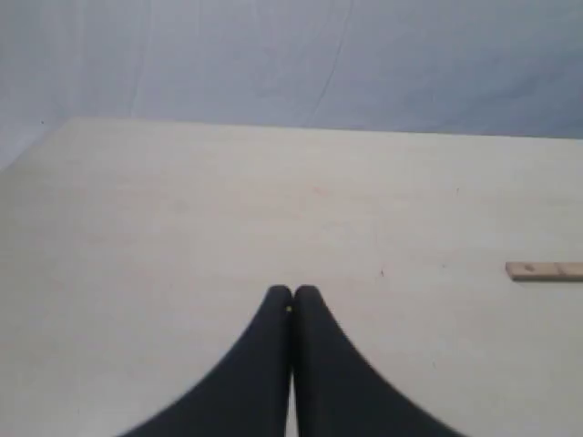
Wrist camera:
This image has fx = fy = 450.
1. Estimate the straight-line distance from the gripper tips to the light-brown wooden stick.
about 37.8cm
